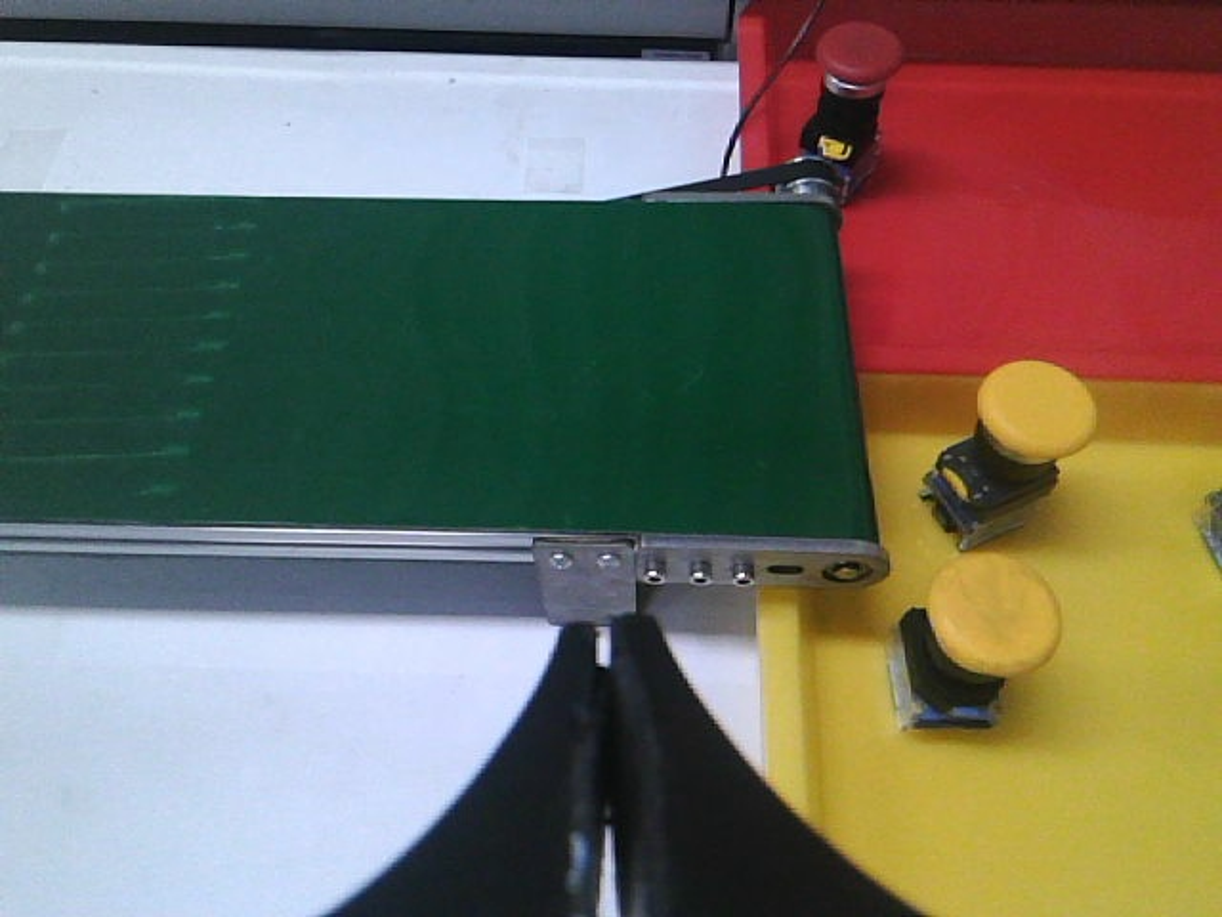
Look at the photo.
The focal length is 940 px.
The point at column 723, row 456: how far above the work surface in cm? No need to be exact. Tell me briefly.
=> Its height is 7 cm.
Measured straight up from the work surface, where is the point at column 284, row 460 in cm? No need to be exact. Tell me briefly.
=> Its height is 7 cm.
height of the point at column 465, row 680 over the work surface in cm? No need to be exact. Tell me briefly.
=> Its height is 0 cm.
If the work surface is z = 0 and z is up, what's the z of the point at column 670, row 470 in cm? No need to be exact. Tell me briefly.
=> It's 7 cm up.
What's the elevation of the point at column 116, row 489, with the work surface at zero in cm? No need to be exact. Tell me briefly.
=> It's 7 cm up.
